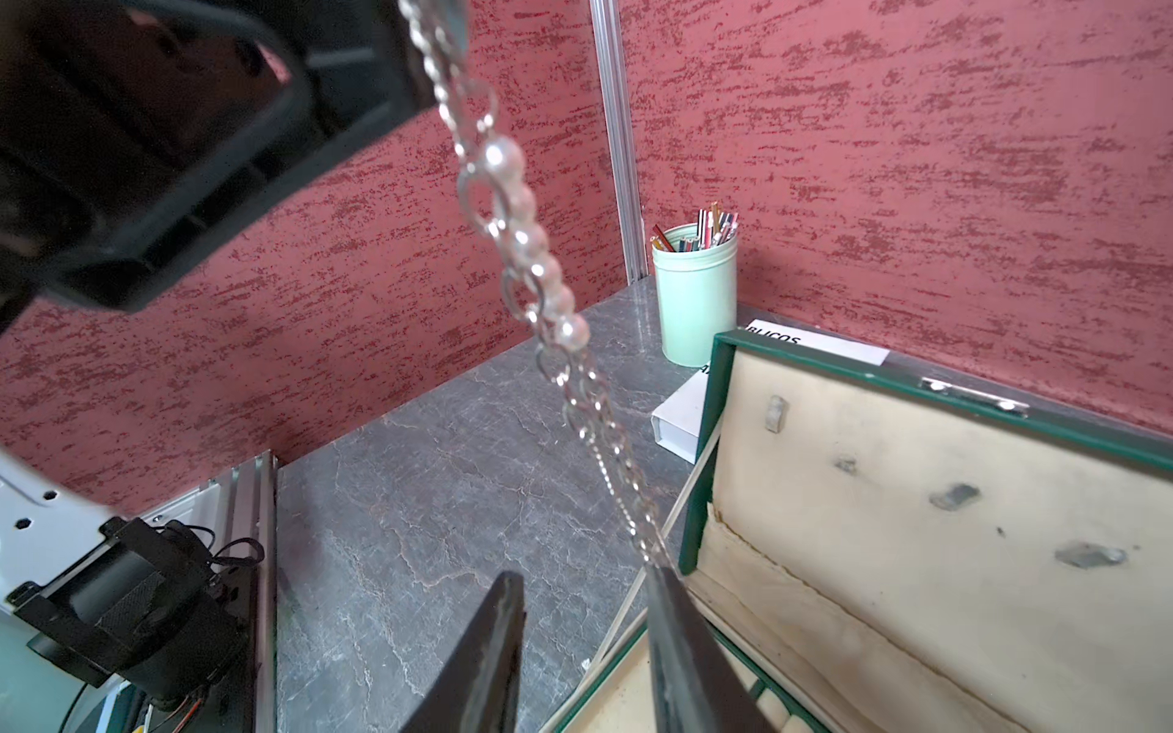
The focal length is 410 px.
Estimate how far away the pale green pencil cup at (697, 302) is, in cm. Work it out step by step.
Real size: about 9.7 cm
Edges: (659, 307), (735, 299)
Size in the image = sqrt((735 - 659)^2 + (307 - 299)^2) = 76 px
Distance from the camera = focal length * real size / size in the image = 410 * 9.7 / 76 = 52.3 cm
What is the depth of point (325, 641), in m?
0.362
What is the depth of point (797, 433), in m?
0.235
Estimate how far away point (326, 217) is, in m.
0.565
